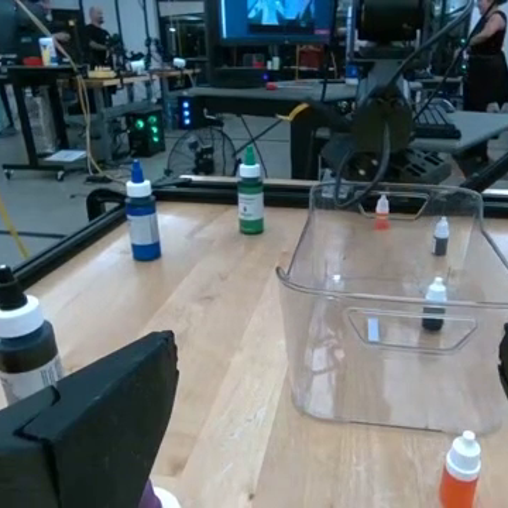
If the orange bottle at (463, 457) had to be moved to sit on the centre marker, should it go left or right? Left.
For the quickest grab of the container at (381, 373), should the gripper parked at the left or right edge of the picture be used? Right.
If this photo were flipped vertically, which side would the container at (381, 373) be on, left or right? Right.
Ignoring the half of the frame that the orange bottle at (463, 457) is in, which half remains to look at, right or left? Left.
